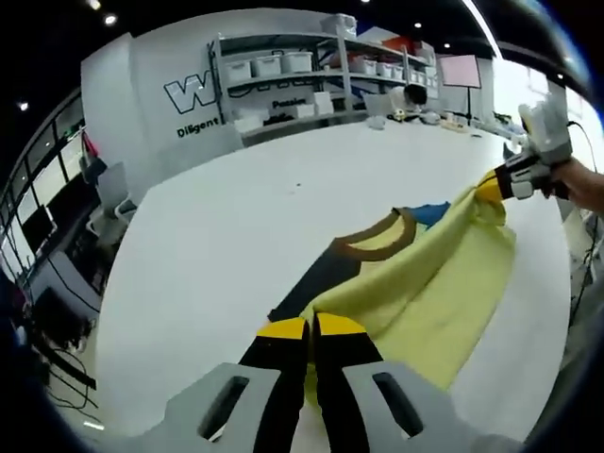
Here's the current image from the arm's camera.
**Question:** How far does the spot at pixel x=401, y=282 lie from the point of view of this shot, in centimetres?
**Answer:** about 15.0cm

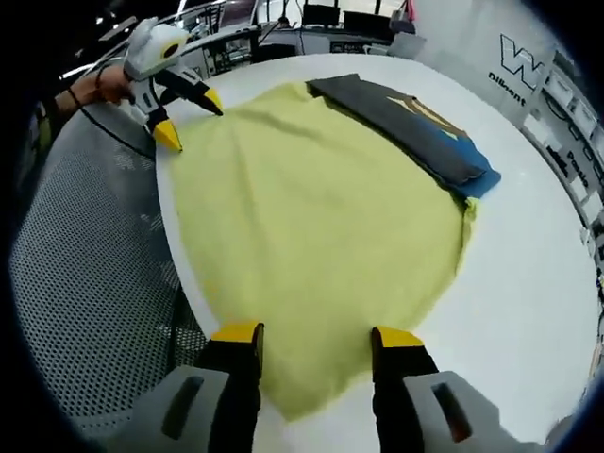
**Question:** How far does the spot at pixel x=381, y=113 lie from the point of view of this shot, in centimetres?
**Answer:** about 23.7cm

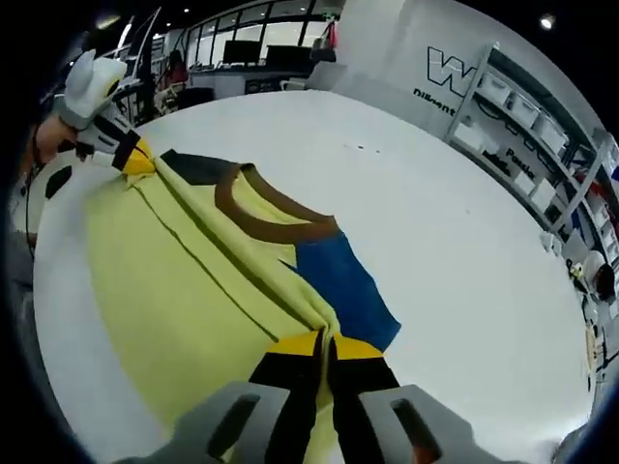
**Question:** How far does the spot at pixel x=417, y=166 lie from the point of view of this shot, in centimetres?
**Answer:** about 36.1cm

